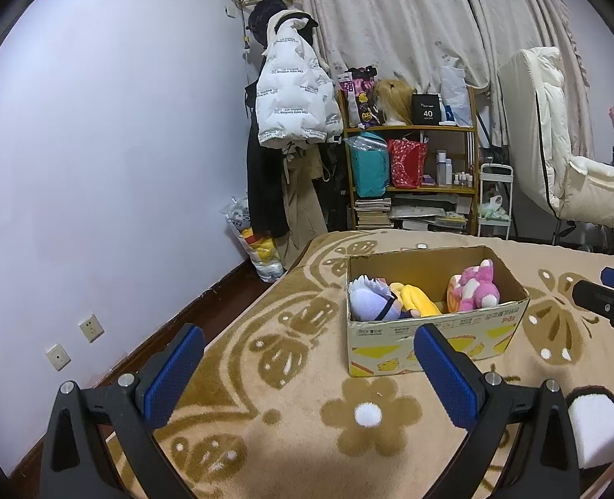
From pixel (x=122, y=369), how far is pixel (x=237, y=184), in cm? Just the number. 113.1
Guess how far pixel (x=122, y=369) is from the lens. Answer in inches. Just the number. 29.7
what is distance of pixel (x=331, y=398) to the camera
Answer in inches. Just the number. 10.8
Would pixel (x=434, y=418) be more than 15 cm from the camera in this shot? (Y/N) Y.
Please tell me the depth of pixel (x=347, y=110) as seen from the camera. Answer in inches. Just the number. 44.3
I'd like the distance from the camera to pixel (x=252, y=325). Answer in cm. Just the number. 43.4
